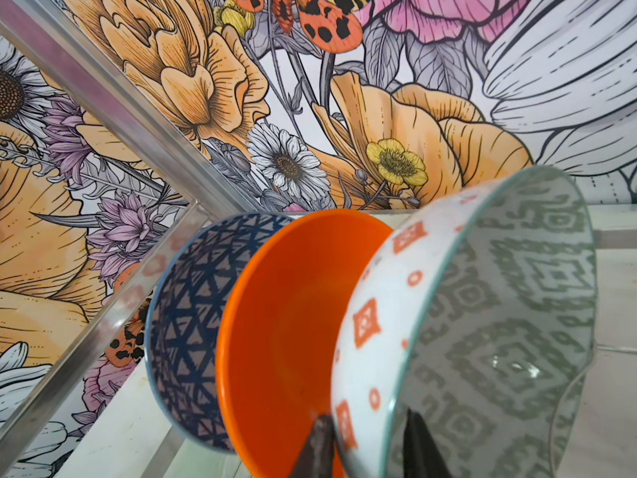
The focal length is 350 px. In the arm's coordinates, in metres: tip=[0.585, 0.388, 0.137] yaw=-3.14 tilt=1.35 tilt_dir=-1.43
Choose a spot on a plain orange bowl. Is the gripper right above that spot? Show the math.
Plain orange bowl: at (289, 298)
Spot straight below the gripper: (363, 432)
Offset right in the picture ≈ -0.033 m
Offset up in the picture ≈ 0.053 m
Picture right, in the arm's axes = (cos(yaw), sin(yaw)) = (cos(-3.14), sin(-3.14)) = (-1.000, -0.002)
Picture up, in the arm's axes = (-sin(yaw), cos(yaw)) = (0.002, -1.000)
Move = offset right × picture right + offset up × picture up = -0.033 × (-1.000, -0.002) + 0.053 × (0.002, -1.000) = (0.033, -0.053) m
Target = tip + move = (0.585, 0.388) + (0.033, -0.053) = (0.618, 0.335) m
Distance to move = √(0.033² + (-0.053)²) = 0.062 m
Lined up (within 0.02 m)? 0.062 ≥ 0.02, so no
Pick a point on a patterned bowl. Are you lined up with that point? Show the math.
Patterned bowl: at (196, 283)
Spot straight below the gripper: (363, 432)
Offset right in the picture ≈ -0.080 m
Offset up in the picture ≈ 0.071 m
Picture right, in the arm's axes = (cos(yaw), sin(yaw)) = (cos(-3.14), sin(-3.14)) = (-1.000, -0.002)
Picture up, in the arm's axes = (-sin(yaw), cos(yaw)) = (0.002, -1.000)
Move = offset right × picture right + offset up × picture up = -0.080 × (-1.000, -0.002) + 0.071 × (0.002, -1.000) = (0.080, -0.071) m
Target = tip + move = (0.585, 0.388) + (0.080, -0.071) = (0.665, 0.317) m
Distance to move = √(0.080² + (-0.071)²) = 0.107 m
Lined up (within 0.02 m)? 0.107 ≥ 0.02, so no
